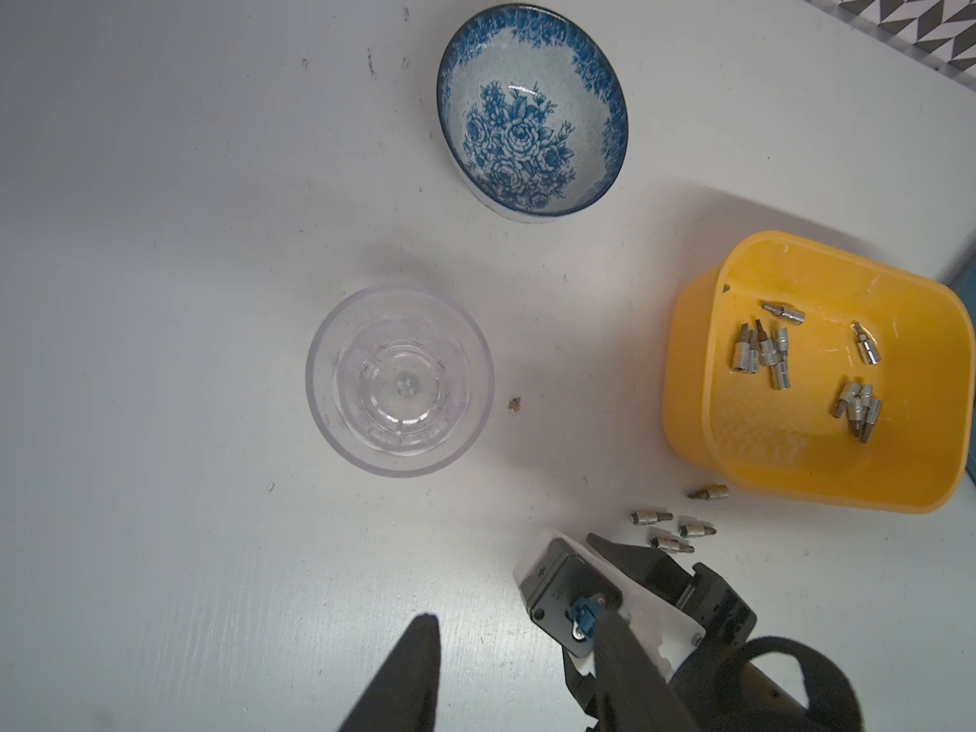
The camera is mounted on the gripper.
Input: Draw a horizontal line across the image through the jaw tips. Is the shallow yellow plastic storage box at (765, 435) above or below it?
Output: Above
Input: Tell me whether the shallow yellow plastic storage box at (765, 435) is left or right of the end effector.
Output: Right
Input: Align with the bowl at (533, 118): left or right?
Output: Right
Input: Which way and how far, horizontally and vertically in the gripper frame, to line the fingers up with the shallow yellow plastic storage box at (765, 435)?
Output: Right by 23.9 centimetres; down by 10.7 centimetres
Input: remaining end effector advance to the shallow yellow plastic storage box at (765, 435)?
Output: Around 22.7 centimetres
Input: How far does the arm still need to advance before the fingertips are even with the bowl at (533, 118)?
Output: Around 26.6 centimetres
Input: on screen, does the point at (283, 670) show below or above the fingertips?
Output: Below
